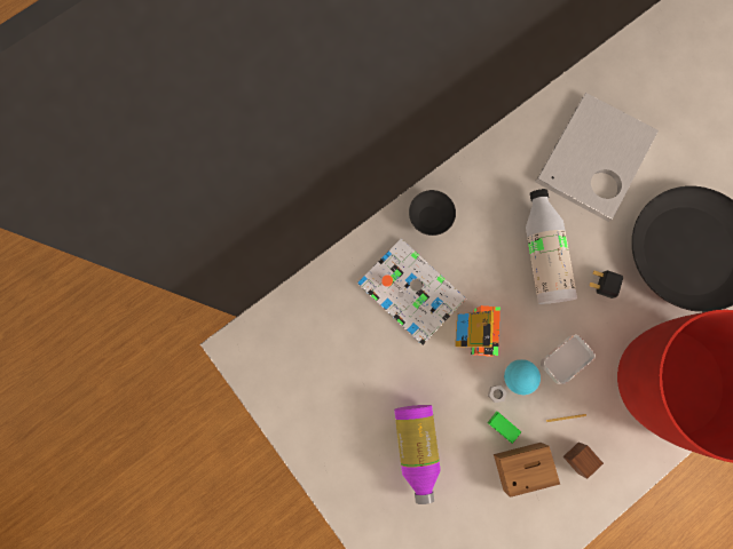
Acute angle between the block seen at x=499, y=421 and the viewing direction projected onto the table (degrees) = 49
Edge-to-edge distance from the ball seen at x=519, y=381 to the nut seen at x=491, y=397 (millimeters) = 8
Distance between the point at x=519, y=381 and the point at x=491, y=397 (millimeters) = 59
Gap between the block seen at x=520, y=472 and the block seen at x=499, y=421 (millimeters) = 11
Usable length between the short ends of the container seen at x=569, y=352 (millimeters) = 76
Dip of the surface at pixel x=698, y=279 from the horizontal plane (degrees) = 0
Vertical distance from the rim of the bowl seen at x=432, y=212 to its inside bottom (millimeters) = 29
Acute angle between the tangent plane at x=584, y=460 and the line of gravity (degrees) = 90
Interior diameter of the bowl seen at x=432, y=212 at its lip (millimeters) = 78
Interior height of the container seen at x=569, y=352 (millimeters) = 16
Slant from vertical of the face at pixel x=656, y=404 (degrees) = 0
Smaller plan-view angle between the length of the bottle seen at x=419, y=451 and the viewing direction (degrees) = 7
